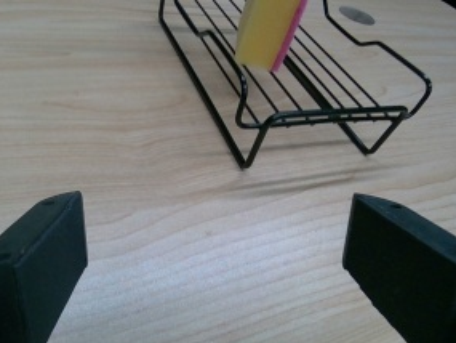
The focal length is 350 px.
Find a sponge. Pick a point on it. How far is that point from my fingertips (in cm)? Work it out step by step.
Where the fingertips would meet: at (212, 215), depth ≈ 11.4 cm
Sponge: at (253, 52), depth ≈ 22.5 cm
Forward = object depth − fingertip depth = 22.5 − 11.4 = 11.1 cm
Right of the fingertips ≈ 3.6 cm
Down from the fingertips ≈ -9.9 cm
Total distance = √(forward² + right² + down²) = √(11.1² + 3.6² + (-9.9)²) = 15.3 cm
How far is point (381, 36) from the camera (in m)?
0.417
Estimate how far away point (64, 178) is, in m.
0.188
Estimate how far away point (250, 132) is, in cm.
24.7
